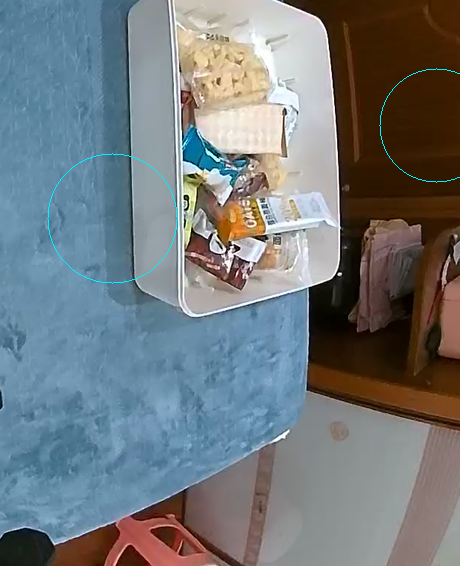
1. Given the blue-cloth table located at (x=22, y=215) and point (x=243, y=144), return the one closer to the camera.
blue-cloth table located at (x=22, y=215)
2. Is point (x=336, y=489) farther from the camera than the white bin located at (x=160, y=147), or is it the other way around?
point (x=336, y=489)
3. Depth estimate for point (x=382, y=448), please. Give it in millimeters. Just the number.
988
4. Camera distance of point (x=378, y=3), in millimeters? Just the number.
1419
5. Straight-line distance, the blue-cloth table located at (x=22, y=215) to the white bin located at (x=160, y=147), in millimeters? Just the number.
135
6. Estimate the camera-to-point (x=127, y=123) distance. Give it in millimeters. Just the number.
424
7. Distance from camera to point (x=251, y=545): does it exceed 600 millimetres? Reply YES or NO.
YES
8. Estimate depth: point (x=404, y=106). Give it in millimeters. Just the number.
1466
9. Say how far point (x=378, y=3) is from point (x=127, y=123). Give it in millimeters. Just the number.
1467
